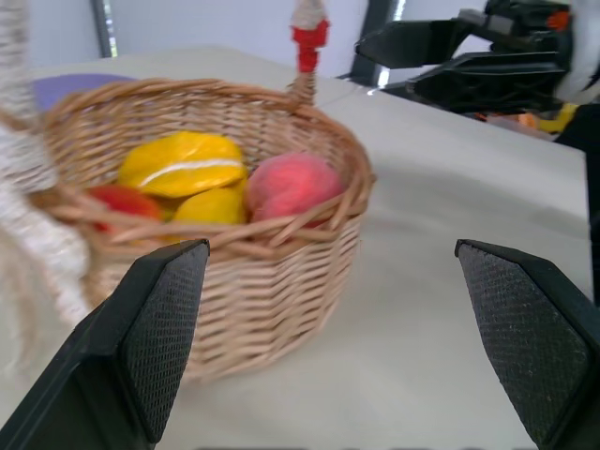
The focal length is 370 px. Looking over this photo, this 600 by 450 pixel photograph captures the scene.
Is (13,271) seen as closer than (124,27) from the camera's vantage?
Yes

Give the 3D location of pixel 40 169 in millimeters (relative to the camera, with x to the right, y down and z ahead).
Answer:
(-100, -22, 141)

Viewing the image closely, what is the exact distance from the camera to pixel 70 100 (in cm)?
22.9

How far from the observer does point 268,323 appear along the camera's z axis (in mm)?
184

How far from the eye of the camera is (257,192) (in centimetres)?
21.7

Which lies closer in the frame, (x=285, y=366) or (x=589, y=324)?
(x=589, y=324)

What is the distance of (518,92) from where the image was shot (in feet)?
0.653

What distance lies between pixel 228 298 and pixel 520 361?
0.115 metres

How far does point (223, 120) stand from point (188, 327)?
23.6 cm

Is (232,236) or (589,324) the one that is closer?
(589,324)

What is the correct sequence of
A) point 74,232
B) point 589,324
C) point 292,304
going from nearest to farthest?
point 589,324, point 74,232, point 292,304

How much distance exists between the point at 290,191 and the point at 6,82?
12.7 centimetres

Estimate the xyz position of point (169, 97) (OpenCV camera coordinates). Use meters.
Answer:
(-0.098, -0.096, 0.276)

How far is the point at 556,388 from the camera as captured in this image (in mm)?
64

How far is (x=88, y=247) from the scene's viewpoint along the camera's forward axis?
0.455 ft

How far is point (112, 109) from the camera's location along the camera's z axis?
254 mm

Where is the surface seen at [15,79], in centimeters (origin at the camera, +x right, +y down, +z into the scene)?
(-9.4, -4.9, 12.1)

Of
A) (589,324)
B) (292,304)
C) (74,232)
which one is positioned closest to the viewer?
(589,324)

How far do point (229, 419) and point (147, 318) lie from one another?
13.7 cm

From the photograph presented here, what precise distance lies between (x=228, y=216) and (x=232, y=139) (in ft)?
0.307

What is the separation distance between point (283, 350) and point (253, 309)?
0.159ft

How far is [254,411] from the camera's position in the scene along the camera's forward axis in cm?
18.4

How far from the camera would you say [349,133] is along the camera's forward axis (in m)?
0.253
